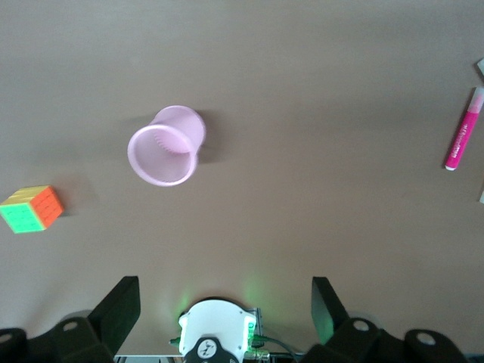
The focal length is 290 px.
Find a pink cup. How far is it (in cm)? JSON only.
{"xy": [163, 147], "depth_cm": 48.7}
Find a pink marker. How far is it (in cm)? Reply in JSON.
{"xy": [471, 116], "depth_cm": 43.7}
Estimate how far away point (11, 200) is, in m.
0.518
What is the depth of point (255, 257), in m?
0.619
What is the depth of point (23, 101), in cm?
46.4
